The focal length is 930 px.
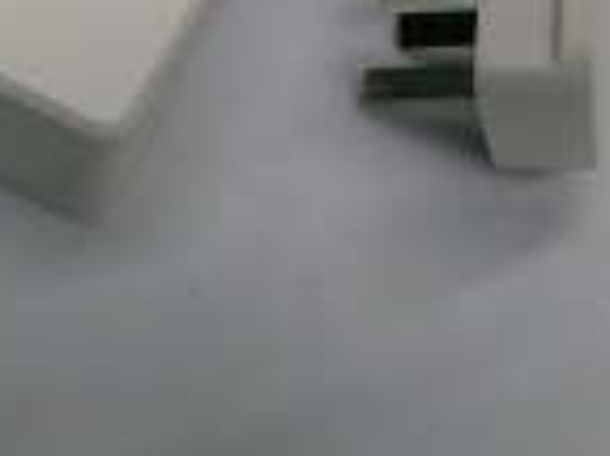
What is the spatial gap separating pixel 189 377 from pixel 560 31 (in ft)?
0.231

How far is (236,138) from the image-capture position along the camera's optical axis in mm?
149

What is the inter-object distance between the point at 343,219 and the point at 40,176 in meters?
0.048

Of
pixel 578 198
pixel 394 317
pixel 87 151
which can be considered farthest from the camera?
pixel 578 198

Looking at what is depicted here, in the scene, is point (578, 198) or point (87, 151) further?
point (578, 198)

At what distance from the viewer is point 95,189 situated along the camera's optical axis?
0.126 meters

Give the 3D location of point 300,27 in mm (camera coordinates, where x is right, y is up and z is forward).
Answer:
(-1, 35, 163)

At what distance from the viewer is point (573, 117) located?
13.7cm

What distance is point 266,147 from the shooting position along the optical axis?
150 millimetres

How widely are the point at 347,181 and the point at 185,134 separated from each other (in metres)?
0.027

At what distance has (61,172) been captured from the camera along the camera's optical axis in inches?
4.86

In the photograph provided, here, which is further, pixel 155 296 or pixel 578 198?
pixel 578 198

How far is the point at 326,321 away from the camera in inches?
5.51

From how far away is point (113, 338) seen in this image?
0.419ft

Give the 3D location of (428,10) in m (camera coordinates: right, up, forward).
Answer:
(0.020, 0.037, 0.159)

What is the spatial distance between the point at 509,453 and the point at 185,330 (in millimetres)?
50

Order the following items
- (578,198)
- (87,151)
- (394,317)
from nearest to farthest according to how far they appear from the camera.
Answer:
(87,151)
(394,317)
(578,198)

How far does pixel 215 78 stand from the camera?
0.152 meters

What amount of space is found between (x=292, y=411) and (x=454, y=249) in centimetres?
4.0

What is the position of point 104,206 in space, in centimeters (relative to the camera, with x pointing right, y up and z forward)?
(-2.9, 0.3, 13.1)

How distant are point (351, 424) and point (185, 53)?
5.8 cm

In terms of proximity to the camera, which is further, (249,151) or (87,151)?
(249,151)

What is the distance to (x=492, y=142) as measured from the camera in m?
0.146
